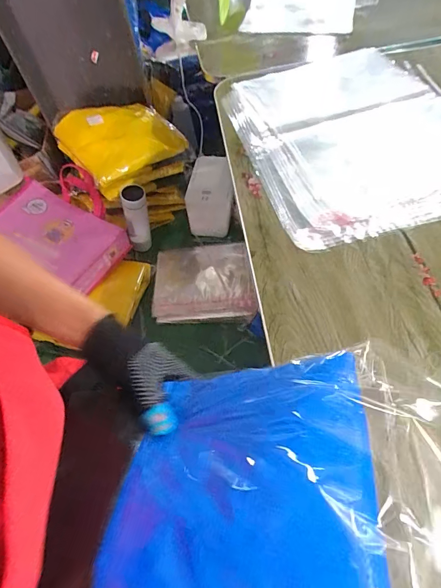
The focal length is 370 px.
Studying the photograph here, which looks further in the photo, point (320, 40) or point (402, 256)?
point (320, 40)

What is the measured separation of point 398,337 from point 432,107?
48.0cm

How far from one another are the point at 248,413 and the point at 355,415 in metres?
0.080

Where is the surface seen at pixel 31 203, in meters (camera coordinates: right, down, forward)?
(-0.505, -0.241, 1.000)

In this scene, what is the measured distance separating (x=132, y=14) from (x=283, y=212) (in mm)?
915

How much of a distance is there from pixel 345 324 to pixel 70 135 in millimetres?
827

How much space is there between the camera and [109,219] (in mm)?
1034

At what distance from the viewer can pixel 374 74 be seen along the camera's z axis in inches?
30.41

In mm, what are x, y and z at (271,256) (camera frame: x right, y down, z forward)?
(71, -52, 515)

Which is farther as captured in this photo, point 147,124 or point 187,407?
point 147,124

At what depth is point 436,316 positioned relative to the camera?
449 millimetres

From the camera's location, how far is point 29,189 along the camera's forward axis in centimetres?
101.0

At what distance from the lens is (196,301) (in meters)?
0.986

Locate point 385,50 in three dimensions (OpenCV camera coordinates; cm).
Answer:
(35.4, -52.2, 80.2)

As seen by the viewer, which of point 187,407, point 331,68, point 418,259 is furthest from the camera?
point 331,68

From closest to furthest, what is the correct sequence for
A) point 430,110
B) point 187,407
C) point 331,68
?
point 187,407, point 430,110, point 331,68

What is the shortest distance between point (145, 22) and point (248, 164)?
945mm

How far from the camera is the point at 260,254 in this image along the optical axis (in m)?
0.524

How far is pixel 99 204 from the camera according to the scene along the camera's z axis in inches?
39.23

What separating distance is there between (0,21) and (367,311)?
989mm

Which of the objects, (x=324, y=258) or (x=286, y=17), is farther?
(x=286, y=17)

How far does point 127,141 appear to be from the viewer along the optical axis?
928 millimetres

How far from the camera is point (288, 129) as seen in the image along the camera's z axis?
676 millimetres
